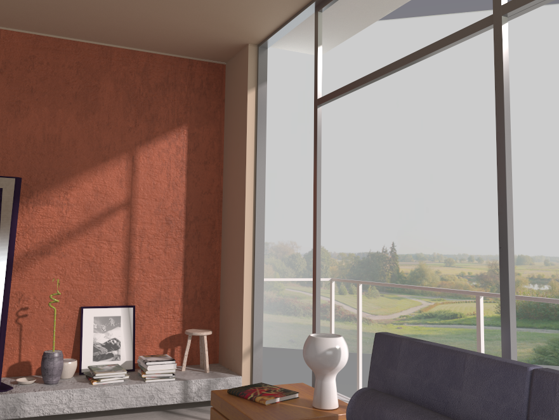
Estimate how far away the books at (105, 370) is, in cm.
452.0
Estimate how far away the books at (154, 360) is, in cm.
466.6
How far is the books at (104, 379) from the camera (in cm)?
452.4
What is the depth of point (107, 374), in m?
4.50
